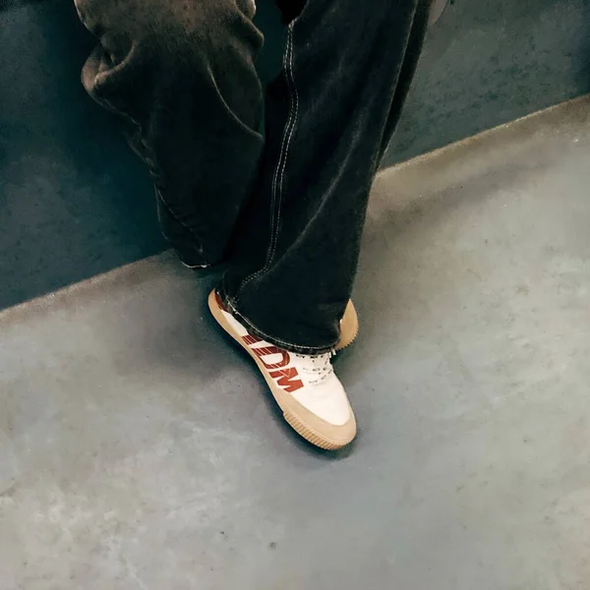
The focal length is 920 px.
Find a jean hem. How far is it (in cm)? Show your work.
Position in the image: (267, 336)
Edge pixels: (217, 292), (332, 351)
Size in pixels = sqrt((332 - 217)^2 + (351 - 292)^2) = 129 px
Real size ≈ 16.3 cm
Depth = focal length * real size / size in pixels = 920 * 16.3 / 129 = 116.2 cm
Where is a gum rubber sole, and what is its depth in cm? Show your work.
Position in the image: (284, 396)
Edge pixels: (207, 300), (339, 447)
Size in pixels = sqrt((339 - 207)^2 + (447 - 300)^2) = 198 px
Real size ≈ 24.9 cm
Depth = focal length * real size / size in pixels = 920 * 24.9 / 198 = 115.7 cm
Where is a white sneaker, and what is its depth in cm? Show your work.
Position in the image: (297, 385)
Edge pixels: (210, 293), (352, 439)
Size in pixels = sqrt((352 - 210)^2 + (439 - 293)^2) = 204 px
Real size ≈ 25.8 cm
Depth = focal length * real size / size in pixels = 920 * 25.8 / 204 = 116.4 cm
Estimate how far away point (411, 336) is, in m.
1.259
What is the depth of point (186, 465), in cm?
114.7
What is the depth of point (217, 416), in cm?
118.8
